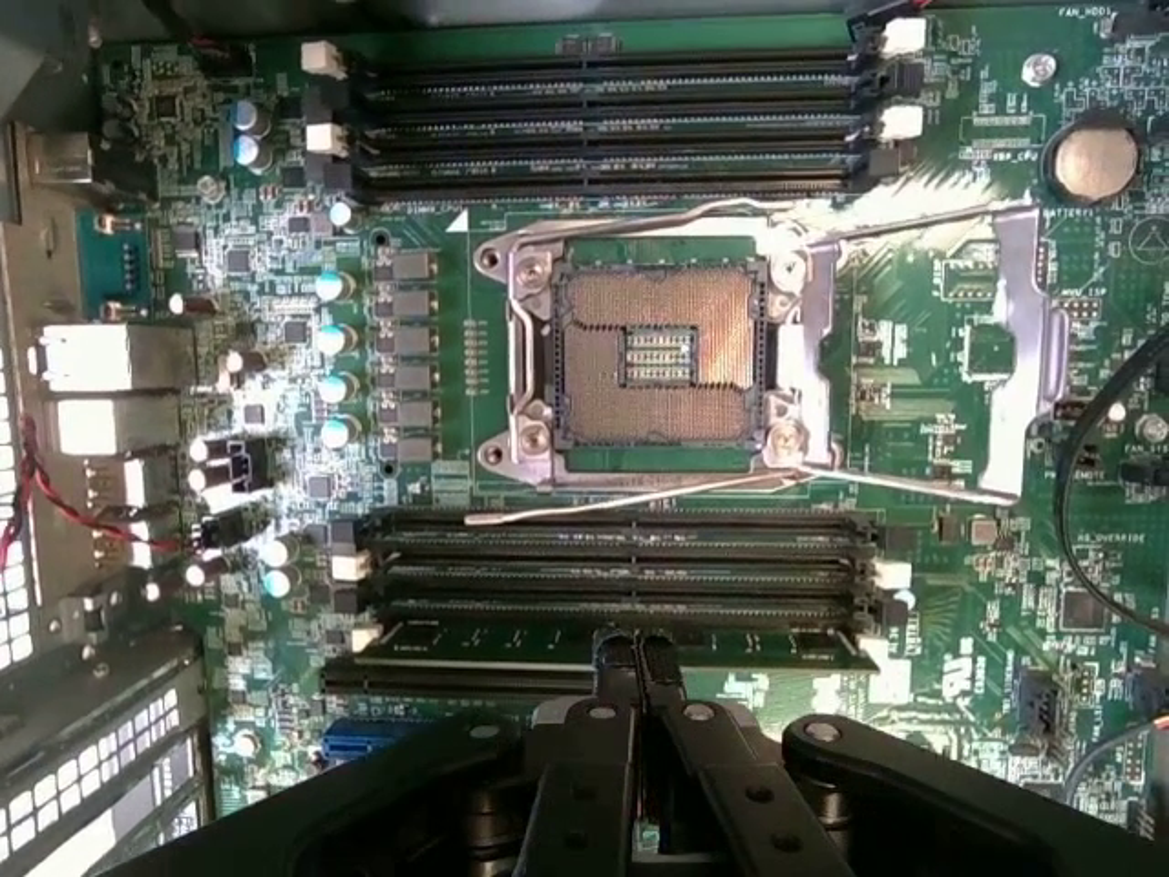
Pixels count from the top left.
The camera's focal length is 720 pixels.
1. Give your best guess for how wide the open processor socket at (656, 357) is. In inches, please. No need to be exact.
2 in
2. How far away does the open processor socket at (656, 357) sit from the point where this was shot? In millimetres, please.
202 mm
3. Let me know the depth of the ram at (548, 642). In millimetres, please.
199 mm
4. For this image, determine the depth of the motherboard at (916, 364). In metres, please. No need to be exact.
0.20 m
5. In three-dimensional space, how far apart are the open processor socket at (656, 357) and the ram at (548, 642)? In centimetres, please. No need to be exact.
8 cm
